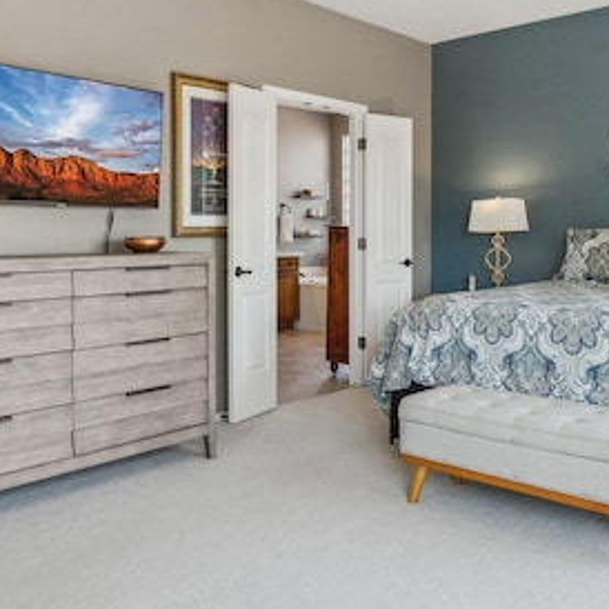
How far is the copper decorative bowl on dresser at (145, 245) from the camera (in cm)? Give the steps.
Edges: (123, 243), (166, 243)
True size ~ 22.2 cm
Apparent size = 166 - 123 = 43 px
Focal length ~ 730 px
Distance from the camera = focal length * true size / apparent size = 730 * 22.2 / 43 = 376.9 cm
